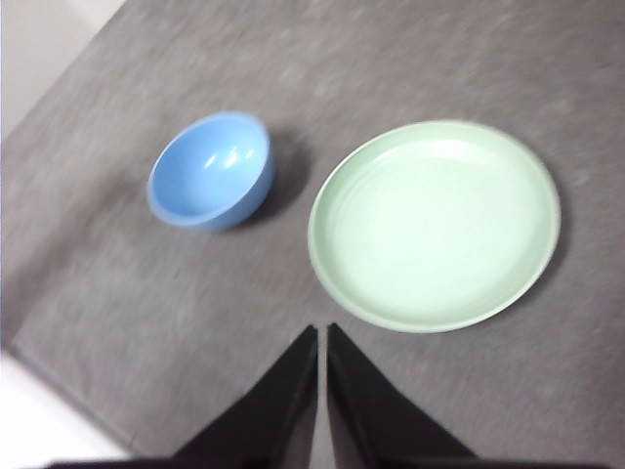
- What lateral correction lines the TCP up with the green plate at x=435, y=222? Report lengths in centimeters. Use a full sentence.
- Seen from the wrist camera, the green plate at x=435, y=222 is offset from the fingertips by 10.0 cm to the right.
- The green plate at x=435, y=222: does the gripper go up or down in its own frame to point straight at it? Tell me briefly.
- Move the gripper down.
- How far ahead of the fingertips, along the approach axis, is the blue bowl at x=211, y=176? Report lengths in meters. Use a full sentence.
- In the pointing direction, the distance still to close between the jaws and the blue bowl at x=211, y=176 is 0.385 m.
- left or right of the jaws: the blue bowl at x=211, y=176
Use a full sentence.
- With respect to the fingers, the blue bowl at x=211, y=176 is located on the left.
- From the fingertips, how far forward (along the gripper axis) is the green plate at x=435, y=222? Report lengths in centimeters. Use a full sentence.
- The fingertips would draw level with the green plate at x=435, y=222 after a forward move of 25.7 cm.
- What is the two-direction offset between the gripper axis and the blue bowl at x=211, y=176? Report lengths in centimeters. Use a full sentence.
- It's 12.4 cm to the left and 4.9 cm down in the gripper's frame.
